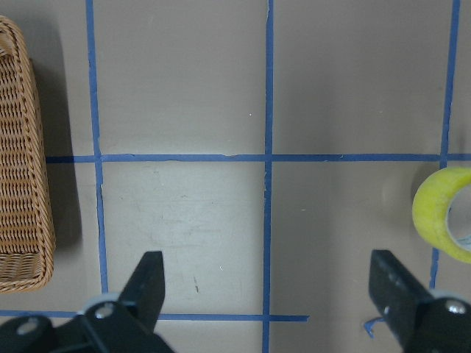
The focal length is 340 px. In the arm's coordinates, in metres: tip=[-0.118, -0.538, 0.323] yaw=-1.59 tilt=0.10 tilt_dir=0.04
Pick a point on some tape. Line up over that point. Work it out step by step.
Tape: at (437, 191)
Where the gripper would land: (256, 177)
Error right in the image ≈ 0.225 m
Error up in the image ≈ -0.016 m
Image right, in the arm's axes = (cos(yaw), sin(yaw)) = (cos(-1.59), sin(-1.59)) = (-0.019, -1.000)
Image up, in the arm's axes = (-sin(yaw), cos(yaw)) = (1.000, -0.019)
Move = error right × image right + error up × image up = 0.225 × (-0.019, -1.000) + (-0.016) × (1.000, -0.019) = (-0.020, -0.225) m
New position = tip + move = (-0.118, -0.538) + (-0.020, -0.225) = (-0.138, -0.763) m
Distance to move = √((-0.020)² + (-0.225)²) = 0.226 m
Lined up before the move (within 0.02 m)? 0.226 ≥ 0.02, so no
